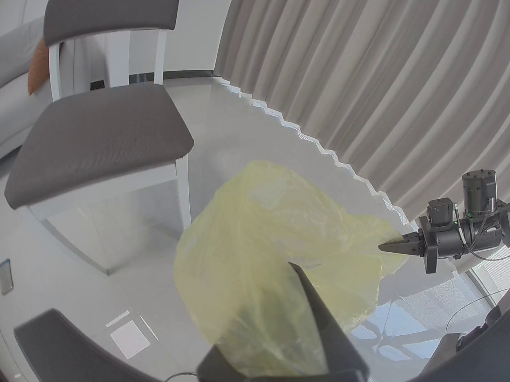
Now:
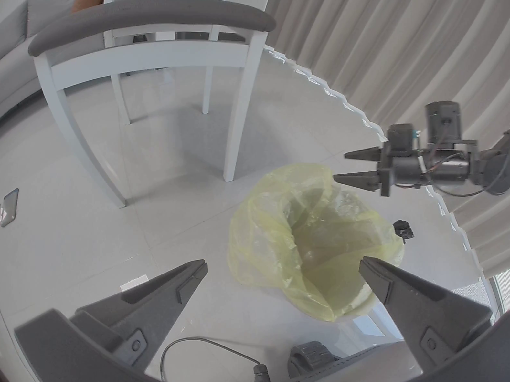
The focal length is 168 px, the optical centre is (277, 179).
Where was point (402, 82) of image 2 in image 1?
[351, 108]
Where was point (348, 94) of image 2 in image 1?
[302, 123]
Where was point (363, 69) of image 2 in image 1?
[314, 99]
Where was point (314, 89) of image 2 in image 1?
[270, 123]
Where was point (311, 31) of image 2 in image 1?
[263, 64]
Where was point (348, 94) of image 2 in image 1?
[302, 124]
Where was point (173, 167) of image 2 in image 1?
[141, 235]
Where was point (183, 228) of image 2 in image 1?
[159, 289]
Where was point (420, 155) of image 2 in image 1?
moved
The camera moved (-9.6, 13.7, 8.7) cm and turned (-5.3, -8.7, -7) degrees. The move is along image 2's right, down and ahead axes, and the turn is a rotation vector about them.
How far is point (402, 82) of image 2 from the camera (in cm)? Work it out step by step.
Match in image 1: (351, 108)
Lens distortion: too large to triangulate
Depth ≈ 90.0 cm
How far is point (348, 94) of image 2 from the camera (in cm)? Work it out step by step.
Match in image 1: (302, 124)
Lens distortion: too large to triangulate
Depth ≈ 125.3 cm
